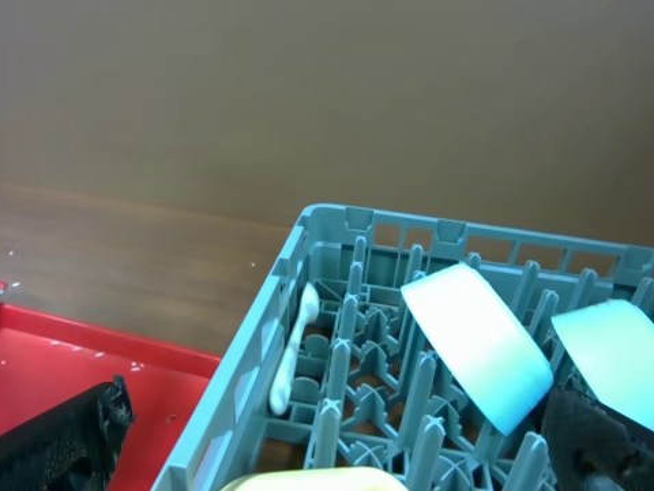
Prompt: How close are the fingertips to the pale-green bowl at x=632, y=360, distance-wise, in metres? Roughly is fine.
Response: About 0.24 metres

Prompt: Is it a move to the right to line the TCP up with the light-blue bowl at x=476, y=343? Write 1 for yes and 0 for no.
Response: 1

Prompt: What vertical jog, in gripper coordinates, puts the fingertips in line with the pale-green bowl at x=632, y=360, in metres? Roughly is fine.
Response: Down: 0.10 metres

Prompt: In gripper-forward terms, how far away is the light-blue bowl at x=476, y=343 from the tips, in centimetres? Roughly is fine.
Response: About 14 centimetres

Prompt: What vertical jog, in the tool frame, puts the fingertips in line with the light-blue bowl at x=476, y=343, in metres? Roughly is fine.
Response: Down: 0.09 metres

